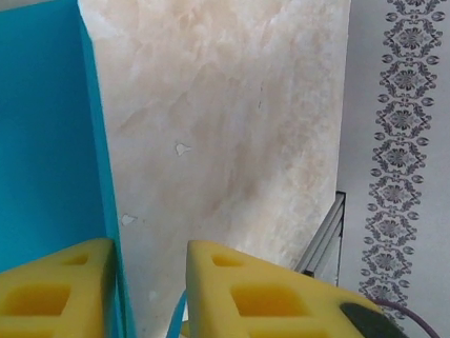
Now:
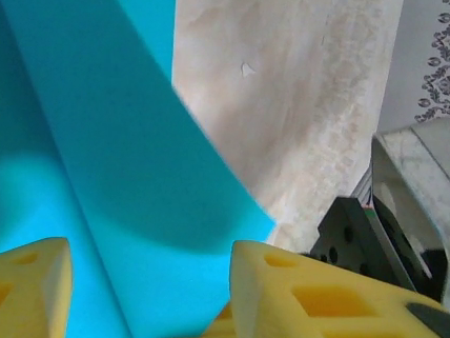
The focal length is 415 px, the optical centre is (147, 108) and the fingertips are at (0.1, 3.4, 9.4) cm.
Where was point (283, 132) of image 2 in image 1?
[228, 191]
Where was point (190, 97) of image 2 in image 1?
[129, 182]
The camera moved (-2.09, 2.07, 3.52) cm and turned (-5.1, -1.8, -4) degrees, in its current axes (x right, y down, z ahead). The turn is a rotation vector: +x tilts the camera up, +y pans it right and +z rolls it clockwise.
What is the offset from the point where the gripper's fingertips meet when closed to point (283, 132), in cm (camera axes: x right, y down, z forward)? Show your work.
Same point in image 1: (228, 191)
Lens distortion: small
Corrected for the turn = (228, 191) rotated by (5.1, 1.8, 4) degrees = (236, 159)
Shift in x = 236 - 283 = -47 px
Pixels from centre = 236 - 147 = 89 px
Depth = (focal length * move right - pixels from centre * move ahead) / shift = (415 * (-2.09) - 89 * 3.52) / (-47) = (-867.35 - 313.28) / (-47) = -1180.63 / (-47) = 25.1 cm
Right of the camera = (x - centre x) * depth / focal length = (283 - 147) * 25.1 / 415 = 8.2 cm
Down from the camera = (y - centre y) * depth / focal length = (132 - 108) * 25.1 / 415 = 1.5 cm
Offset = (right, down, depth) - fingertips = (8.2, 1.5, 25.1) - (0.1, 3.4, 9.4) = (8.1, -1.9, 15.7) cm
Between the fingers? no
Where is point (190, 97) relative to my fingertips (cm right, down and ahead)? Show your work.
Same point in image 1: (129, 182)
Lens distortion: small
Corrected for the turn = (129, 182) rotated by (5.1, 1.8, 4) degrees = (138, 143)
Shift in x = 138 - 190 = -52 px
Pixels from centre = 138 - 147 = -9 px
Depth = (focal length * move right - pixels from centre * move ahead) / shift = (415 * (-2.09) - (-9) * 3.52) / (-52) = (-867.35 - (-31.68)) / (-52) = -835.67 / (-52) = 16.1 cm
Right of the camera = (x - centre x) * depth / focal length = (190 - 147) * 16.1 / 415 = 1.7 cm
Down from the camera = (y - centre y) * depth / focal length = (97 - 108) * 16.1 / 415 = -0.4 cm
Offset = (right, down, depth) - fingertips = (1.7, -0.4, 16.1) - (0.1, 3.4, 9.4) = (1.6, -3.8, 6.7) cm
Between the fingers? no
